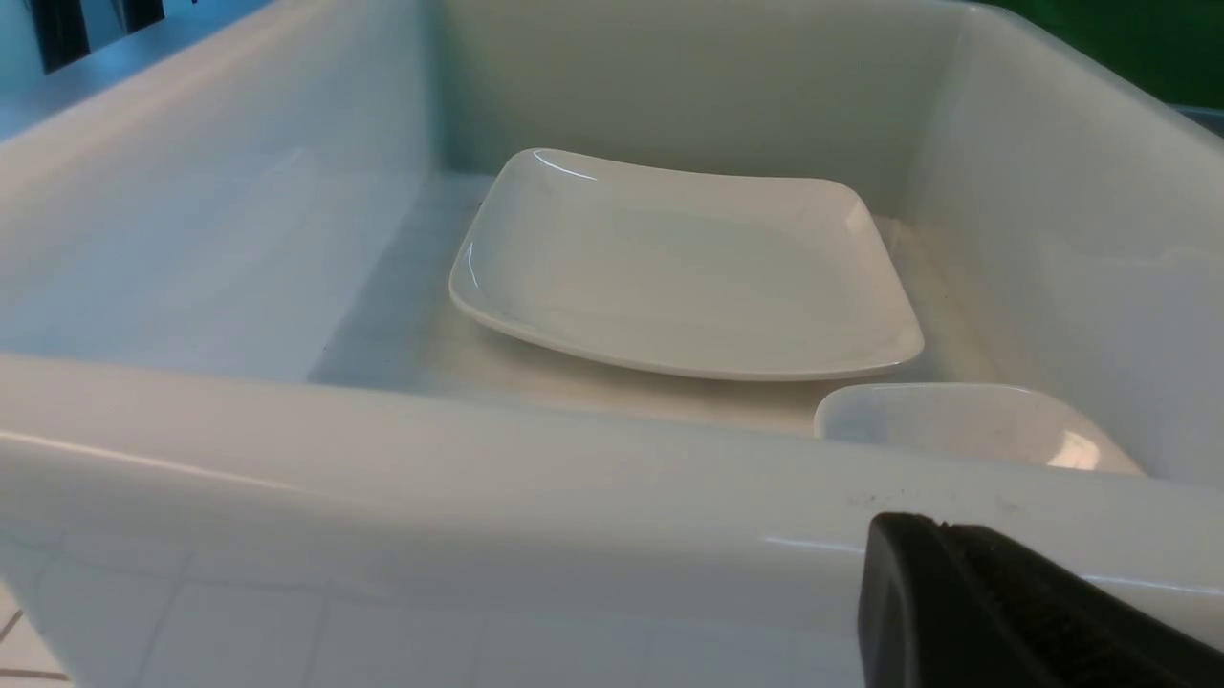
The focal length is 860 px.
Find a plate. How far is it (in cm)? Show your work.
Location: (661, 270)
Endpoints: (462, 245), (905, 294)
Span in the image = sqrt((905 - 462)**2 + (294 - 245)**2) = 446 px
Real span ~ 22.9 cm
Depth = focal length * real span / span in the image = 860 * 22.9 / 446 = 44.2 cm
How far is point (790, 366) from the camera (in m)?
0.399
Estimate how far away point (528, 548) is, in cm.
11.8
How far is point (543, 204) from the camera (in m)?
0.509
